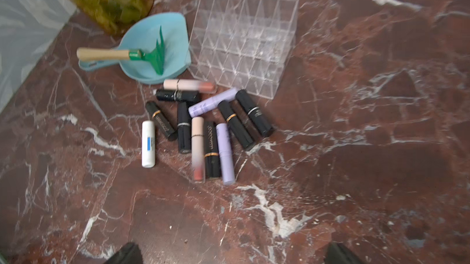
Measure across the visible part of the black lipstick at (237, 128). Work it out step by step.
Actual span ≈ 8.2 cm
Opposite edges: (220, 102), (251, 148)
Span in the image = sqrt((251 - 220)^2 + (148 - 102)^2) = 55 px
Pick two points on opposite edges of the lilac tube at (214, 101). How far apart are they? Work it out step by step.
Actual span ≈ 8.0 cm
Opposite edges: (189, 113), (237, 91)
Span in the image = sqrt((237 - 189)^2 + (113 - 91)^2) = 53 px
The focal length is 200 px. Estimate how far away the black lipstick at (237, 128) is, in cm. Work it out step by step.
Depth = focal length * actual span / span in the image = 200 * 8.2 / 55 = 29.8 cm
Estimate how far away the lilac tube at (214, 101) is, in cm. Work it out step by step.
Depth = focal length * actual span / span in the image = 200 * 8.0 / 53 = 30.2 cm
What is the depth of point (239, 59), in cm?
31.1
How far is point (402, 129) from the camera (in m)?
0.240
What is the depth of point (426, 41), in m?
0.265
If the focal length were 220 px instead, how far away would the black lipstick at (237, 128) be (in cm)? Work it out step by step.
Depth = focal length * actual span / span in the image = 220 * 8.2 / 55 = 32.8 cm
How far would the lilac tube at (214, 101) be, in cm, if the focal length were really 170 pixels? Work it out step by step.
Depth = focal length * actual span / span in the image = 170 * 8.0 / 53 = 25.7 cm
